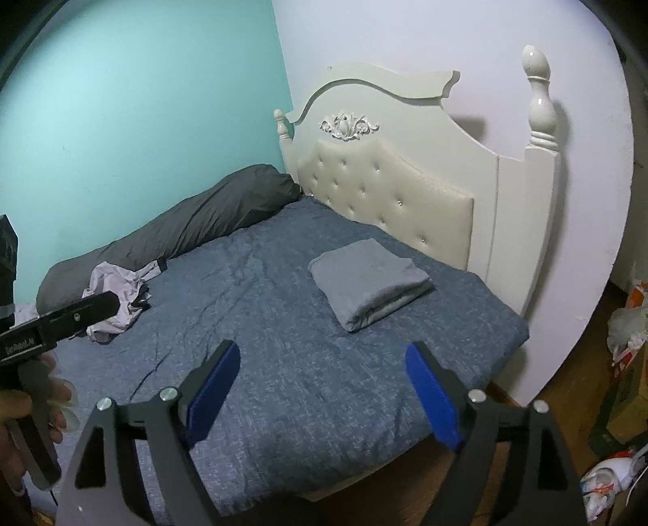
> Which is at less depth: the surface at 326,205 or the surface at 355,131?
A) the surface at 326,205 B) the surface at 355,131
B)
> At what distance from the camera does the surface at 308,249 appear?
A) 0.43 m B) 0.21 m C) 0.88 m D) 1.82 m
C)
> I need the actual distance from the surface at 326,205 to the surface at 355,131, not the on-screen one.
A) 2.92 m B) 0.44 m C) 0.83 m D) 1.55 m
B)
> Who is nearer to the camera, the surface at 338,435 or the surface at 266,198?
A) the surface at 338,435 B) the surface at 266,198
A)
